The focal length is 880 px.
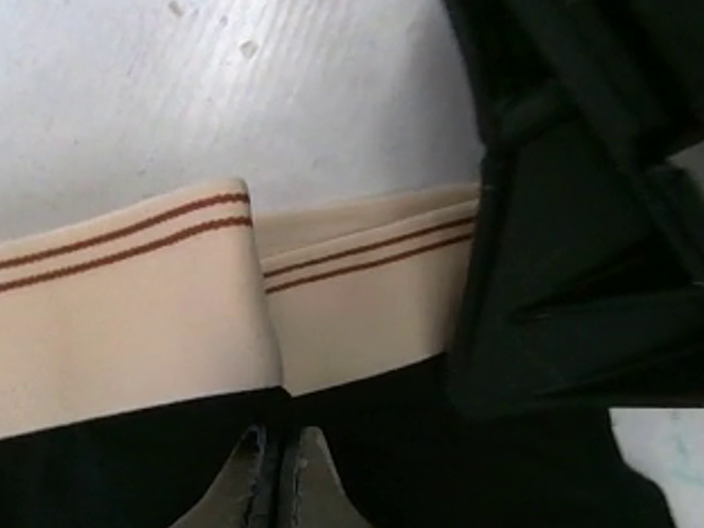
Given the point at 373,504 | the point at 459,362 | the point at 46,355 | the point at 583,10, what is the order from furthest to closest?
the point at 373,504 > the point at 459,362 > the point at 46,355 > the point at 583,10

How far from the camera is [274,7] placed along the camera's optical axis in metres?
0.199

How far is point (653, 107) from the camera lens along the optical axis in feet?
0.406

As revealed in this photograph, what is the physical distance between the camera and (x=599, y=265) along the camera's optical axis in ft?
0.519

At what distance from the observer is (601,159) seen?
0.474 ft

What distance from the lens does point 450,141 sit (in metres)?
0.204

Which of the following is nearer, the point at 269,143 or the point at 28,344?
the point at 28,344

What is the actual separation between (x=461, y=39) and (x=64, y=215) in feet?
0.369

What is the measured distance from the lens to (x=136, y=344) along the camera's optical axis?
6.26 inches

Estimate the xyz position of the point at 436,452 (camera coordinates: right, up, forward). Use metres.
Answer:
(0.020, -0.045, 0.210)

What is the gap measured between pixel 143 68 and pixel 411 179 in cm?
6.6

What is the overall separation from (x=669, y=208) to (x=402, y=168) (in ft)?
0.276

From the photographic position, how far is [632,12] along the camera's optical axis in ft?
0.391

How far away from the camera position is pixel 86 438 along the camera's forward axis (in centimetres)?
20.1

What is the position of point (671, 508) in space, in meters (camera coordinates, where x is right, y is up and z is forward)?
(0.080, -0.061, 0.219)

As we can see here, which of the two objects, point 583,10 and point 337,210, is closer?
point 583,10

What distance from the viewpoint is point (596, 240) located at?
155 millimetres

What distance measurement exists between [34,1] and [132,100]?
0.031m

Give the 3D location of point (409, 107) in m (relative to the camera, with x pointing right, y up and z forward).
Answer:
(0.013, 0.036, 0.203)

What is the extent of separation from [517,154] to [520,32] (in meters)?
0.022

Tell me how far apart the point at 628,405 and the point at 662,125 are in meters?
0.068

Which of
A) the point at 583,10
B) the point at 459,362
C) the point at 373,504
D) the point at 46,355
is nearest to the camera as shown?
the point at 583,10

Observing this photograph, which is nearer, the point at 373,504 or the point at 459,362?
the point at 459,362
